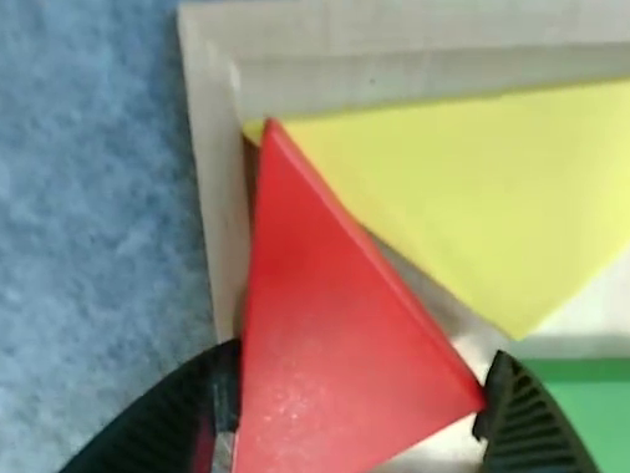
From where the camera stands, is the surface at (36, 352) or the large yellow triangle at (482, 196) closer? The large yellow triangle at (482, 196)
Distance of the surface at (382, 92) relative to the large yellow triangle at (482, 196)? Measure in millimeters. 26 mm
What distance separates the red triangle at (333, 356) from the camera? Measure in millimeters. 107 mm
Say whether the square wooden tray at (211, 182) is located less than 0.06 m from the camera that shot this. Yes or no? No
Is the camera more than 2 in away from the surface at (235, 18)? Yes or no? Yes
